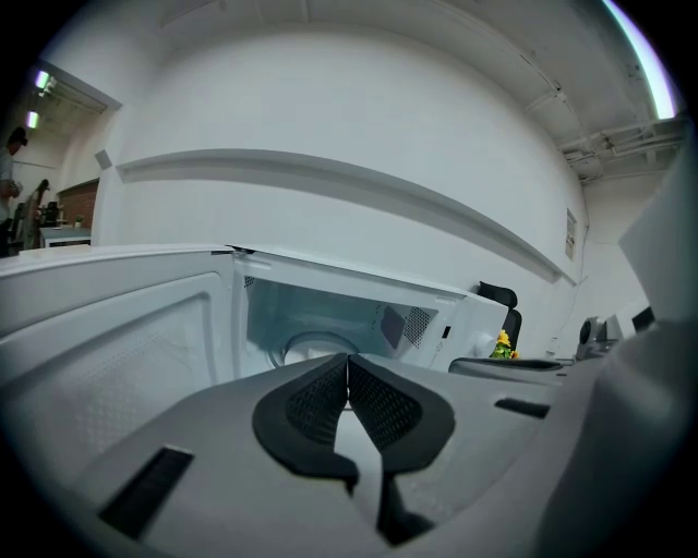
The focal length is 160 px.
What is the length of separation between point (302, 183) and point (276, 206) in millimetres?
205

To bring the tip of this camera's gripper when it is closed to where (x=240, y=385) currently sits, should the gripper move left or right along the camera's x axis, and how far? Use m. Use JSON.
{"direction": "left", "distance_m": 0.059}

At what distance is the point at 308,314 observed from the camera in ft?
1.559

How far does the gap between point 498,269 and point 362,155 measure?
1349 millimetres

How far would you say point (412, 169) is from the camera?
0.775 metres

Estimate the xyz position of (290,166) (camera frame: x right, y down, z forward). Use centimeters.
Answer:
(-34.1, -66.5, 85.2)

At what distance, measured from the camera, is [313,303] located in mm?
472

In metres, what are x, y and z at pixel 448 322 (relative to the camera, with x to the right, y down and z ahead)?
(0.164, 0.074, 0.238)

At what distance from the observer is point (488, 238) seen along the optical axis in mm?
1031

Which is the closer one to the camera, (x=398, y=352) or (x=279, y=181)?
(x=398, y=352)

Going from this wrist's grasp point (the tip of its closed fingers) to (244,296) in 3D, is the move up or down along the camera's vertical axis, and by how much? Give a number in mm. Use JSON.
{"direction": "up", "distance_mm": 27}

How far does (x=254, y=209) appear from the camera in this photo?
875mm

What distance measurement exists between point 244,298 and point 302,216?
2.696 ft

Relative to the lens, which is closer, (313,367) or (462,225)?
(313,367)

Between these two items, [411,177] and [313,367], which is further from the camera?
[411,177]

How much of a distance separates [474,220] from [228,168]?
169.6cm

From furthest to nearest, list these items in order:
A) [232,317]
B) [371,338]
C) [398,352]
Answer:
[371,338] > [398,352] > [232,317]

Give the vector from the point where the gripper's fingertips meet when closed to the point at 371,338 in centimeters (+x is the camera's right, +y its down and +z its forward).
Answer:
(6.0, 12.3, 34.2)

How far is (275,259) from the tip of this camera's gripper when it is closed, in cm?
13.7

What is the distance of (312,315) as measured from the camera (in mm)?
478

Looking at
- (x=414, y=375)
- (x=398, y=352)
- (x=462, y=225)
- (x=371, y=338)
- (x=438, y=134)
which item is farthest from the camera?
(x=462, y=225)

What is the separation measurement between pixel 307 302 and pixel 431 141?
1.109 meters

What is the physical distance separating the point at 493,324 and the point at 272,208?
1075 millimetres

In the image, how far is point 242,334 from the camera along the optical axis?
0.667ft

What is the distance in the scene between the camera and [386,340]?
373 millimetres

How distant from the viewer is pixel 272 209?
0.886m

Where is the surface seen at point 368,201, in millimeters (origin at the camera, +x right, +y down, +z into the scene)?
(122, -454, 929)
